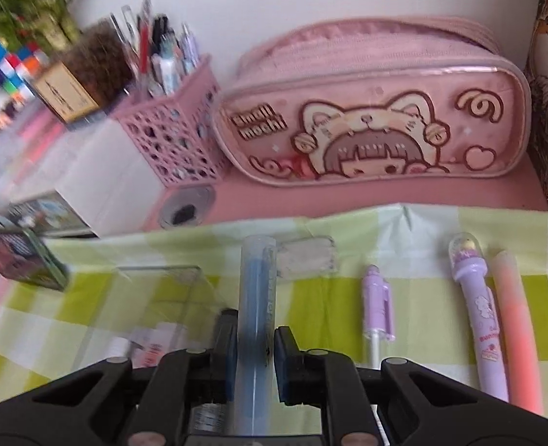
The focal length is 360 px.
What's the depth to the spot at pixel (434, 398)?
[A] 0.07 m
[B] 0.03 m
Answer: [A] 0.07 m
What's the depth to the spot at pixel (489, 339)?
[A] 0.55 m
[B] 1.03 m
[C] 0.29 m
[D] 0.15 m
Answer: [D] 0.15 m
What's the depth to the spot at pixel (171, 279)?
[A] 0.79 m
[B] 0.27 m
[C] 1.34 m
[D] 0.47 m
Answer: [B] 0.27 m
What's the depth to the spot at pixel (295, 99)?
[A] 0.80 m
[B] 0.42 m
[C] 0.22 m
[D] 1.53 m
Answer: [C] 0.22 m
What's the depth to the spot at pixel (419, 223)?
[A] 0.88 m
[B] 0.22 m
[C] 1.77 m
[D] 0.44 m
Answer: [B] 0.22 m
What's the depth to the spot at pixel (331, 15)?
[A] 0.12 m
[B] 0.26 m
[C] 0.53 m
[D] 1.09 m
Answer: [B] 0.26 m
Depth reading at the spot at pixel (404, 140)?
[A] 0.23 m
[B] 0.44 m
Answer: [A] 0.23 m
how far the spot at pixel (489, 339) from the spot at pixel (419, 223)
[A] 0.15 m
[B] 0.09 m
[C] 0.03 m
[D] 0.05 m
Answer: [B] 0.09 m
